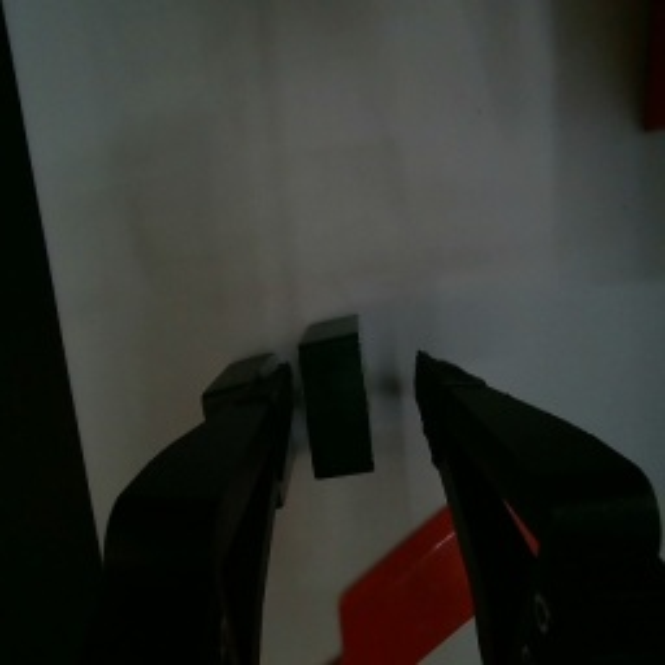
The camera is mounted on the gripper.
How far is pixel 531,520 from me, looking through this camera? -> 0.077 m
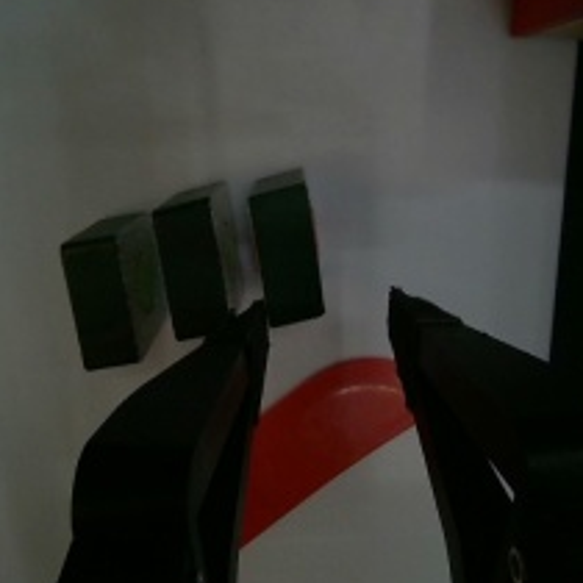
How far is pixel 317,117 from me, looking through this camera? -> 0.175 m
